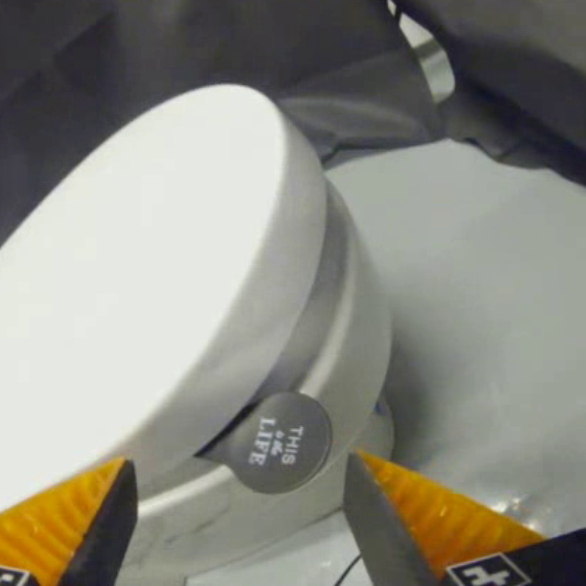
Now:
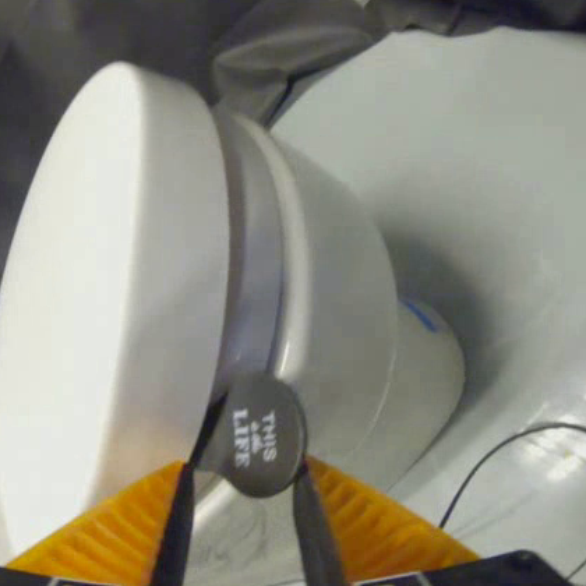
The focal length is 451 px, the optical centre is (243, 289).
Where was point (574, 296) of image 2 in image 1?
[505, 416]
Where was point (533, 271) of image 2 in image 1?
[479, 385]
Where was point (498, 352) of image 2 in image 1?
[426, 449]
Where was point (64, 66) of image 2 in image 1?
[147, 52]
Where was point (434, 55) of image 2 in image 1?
[477, 172]
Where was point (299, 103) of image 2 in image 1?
[335, 171]
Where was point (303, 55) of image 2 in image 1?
[362, 129]
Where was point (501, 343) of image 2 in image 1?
[430, 443]
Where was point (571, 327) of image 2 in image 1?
[492, 441]
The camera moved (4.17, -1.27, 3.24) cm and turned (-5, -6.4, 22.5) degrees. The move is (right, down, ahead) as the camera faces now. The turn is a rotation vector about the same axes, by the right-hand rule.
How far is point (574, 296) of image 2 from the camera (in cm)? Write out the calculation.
Same point in image 1: (505, 416)
Lens distortion: too large to triangulate
Depth by eye ≈ 34.7 cm
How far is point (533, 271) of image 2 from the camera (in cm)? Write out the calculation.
Same point in image 1: (479, 385)
Lens distortion: too large to triangulate
Depth by eye ≈ 39.5 cm
